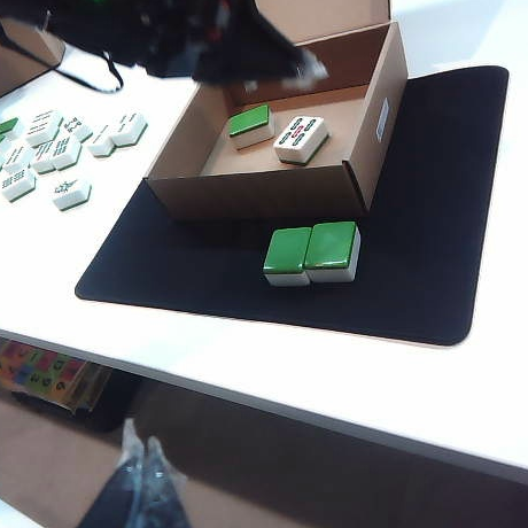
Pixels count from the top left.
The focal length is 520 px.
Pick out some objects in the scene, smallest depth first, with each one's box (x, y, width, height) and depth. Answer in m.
black desk mat: [76, 67, 432, 278]; 0.384 m
green mahjong tile: [304, 222, 53, 47]; 0.386 m
colorful block set: [263, 222, 97, 65]; 0.387 m
green mahjong tile: [263, 227, 49, 47]; 0.402 m
green mahjong tile: [228, 104, 42, 33]; 0.546 m
white mahjong tile: [53, 179, 39, 31]; 0.635 m
white mahjong tile: [111, 112, 36, 35]; 0.672 m
white mahjong tile: [1, 169, 35, 33]; 0.723 m

